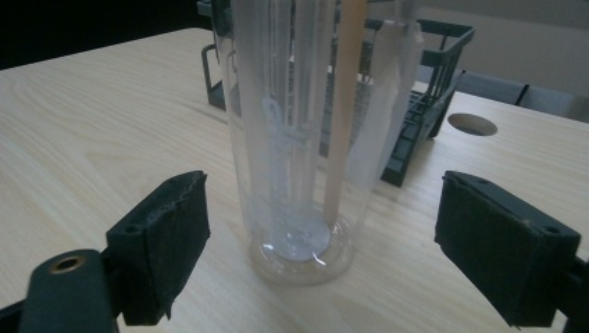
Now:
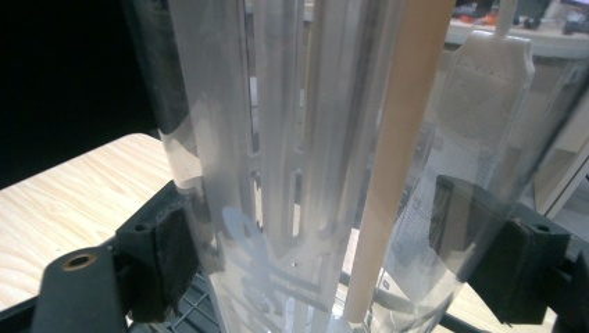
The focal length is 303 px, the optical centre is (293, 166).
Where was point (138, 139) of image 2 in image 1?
[197, 32]
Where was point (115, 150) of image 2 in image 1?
[182, 37]
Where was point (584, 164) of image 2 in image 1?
out of view
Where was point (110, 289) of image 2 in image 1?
on the gripper
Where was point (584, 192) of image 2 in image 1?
out of view
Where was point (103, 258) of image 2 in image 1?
on the gripper
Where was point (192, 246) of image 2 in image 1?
on the gripper
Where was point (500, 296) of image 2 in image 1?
on the gripper
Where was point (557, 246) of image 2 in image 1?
on the gripper
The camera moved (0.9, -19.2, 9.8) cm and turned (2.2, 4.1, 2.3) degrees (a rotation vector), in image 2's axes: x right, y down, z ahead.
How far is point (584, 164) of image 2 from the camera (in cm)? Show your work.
In image 1: out of view, so can't triangulate
Depth by eye ~ 107.8 cm
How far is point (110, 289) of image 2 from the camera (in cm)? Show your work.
In image 1: it moves with the camera, so can't triangulate
Depth by eye ~ 5.2 cm
